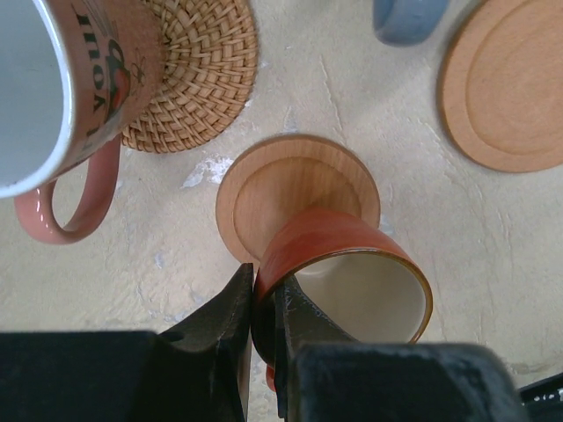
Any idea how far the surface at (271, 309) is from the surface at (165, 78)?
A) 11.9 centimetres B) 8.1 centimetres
A) 11.9 centimetres
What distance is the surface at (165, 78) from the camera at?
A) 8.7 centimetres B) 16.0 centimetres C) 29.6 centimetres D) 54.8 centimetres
B) 16.0 centimetres
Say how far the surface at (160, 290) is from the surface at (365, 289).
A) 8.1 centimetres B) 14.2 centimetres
B) 14.2 centimetres
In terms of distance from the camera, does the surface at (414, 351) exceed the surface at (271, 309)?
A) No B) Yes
A) No
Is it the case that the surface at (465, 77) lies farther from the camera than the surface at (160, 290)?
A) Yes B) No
B) No
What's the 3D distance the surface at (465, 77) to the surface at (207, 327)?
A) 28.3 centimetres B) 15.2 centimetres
B) 15.2 centimetres
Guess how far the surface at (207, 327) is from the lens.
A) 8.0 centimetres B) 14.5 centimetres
A) 8.0 centimetres
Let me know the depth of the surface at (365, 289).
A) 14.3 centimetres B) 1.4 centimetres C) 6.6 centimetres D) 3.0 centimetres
A) 14.3 centimetres
